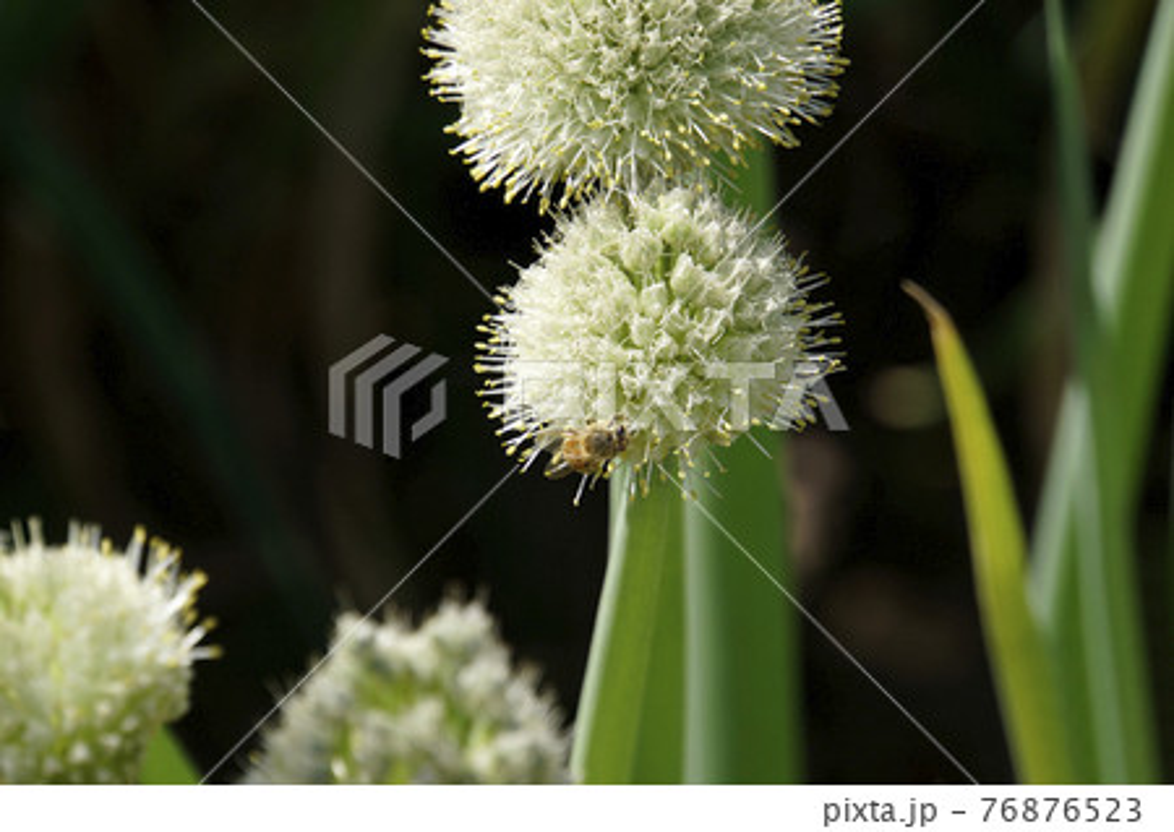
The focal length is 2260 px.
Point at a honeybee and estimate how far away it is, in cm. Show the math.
Position in the image: (588, 449)
Edges: (546, 473), (627, 429)
Apparent span = √((627 - 546)² + (473 - 429)²) = 92 px
Actual span ≈ 1.3 cm
Distance = focal length · actual span / apparent span = 2260 · 1.3 / 92 = 31.9 cm
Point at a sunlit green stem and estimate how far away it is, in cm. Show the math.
Position in the image: (635, 645)
Edges: (624, 781), (653, 478)
Apparent span = √((653 - 624)² + (781 - 478)²) = 304 px
Actual span ≈ 4.1 cm
Distance = focal length · actual span / apparent span = 2260 · 4.1 / 304 = 30.5 cm
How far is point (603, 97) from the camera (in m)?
0.32
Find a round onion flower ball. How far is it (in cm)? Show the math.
Position in the image: (653, 337)
Edges: (489, 379), (817, 282)
Apparent span = √((817 - 489)² + (379 - 282)²) = 342 px
Actual span ≈ 4.7 cm
Distance = focal length · actual span / apparent span = 2260 · 4.7 / 342 = 31.1 cm
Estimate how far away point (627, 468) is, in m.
0.31
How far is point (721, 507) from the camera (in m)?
0.36
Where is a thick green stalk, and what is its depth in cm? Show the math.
Position in the image: (739, 601)
Edges: (739, 778), (760, 152)
Apparent span = √((760 - 739)² + (778 - 152)²) = 626 px
Actual span ≈ 10.1 cm
Distance = focal length · actual span / apparent span = 2260 · 10.1 / 626 = 36.5 cm
